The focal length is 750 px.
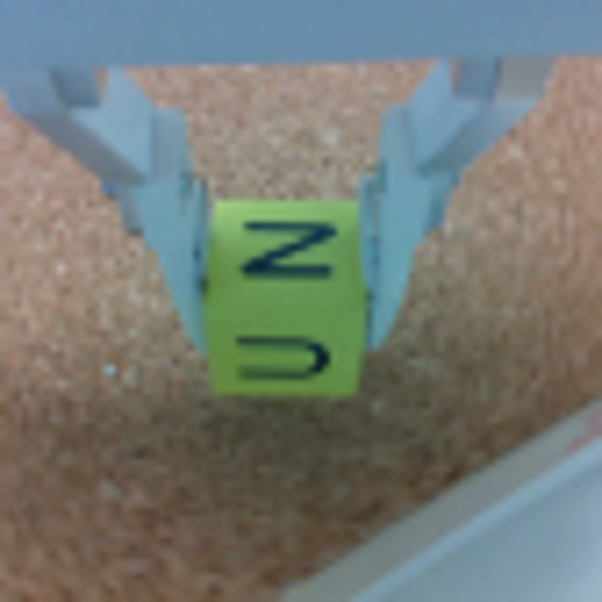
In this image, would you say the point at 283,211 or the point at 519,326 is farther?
the point at 519,326

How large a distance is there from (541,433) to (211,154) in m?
0.148

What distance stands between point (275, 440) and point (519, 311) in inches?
3.24

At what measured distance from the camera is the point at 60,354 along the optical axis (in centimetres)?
22.4

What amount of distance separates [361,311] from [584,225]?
0.347ft

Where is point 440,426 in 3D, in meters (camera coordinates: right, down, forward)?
(0.036, 0.034, 0.205)

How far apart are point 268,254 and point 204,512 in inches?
2.76

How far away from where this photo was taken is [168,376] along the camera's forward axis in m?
0.218

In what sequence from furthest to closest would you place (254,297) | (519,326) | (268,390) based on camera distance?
(519,326)
(268,390)
(254,297)

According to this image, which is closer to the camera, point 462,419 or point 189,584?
point 189,584

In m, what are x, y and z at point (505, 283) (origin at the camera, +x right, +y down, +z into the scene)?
(0.060, -0.006, 0.231)

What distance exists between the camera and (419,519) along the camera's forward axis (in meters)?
0.199

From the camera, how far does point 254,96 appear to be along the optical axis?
0.946ft

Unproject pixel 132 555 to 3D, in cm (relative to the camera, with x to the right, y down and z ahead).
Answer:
(-4.4, 6.3, 18.9)

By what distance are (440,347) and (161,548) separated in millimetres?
94

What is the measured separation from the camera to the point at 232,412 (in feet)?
0.690

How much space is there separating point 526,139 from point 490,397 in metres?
0.105

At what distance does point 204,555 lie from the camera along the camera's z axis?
18.8 centimetres

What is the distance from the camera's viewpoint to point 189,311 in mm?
174

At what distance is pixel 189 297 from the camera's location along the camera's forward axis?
0.555ft

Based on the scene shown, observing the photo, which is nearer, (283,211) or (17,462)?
(283,211)

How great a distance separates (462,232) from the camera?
0.244 metres

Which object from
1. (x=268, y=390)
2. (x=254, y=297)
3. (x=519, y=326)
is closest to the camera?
(x=254, y=297)
